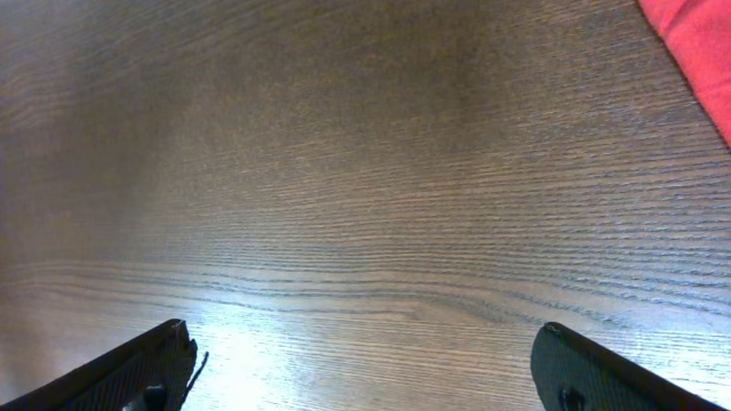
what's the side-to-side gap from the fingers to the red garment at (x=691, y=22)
right by 11.9 cm
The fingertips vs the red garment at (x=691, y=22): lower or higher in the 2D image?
lower
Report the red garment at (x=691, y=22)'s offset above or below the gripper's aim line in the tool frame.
up by 7.6 cm
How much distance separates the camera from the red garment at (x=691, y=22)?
about 13.4 cm
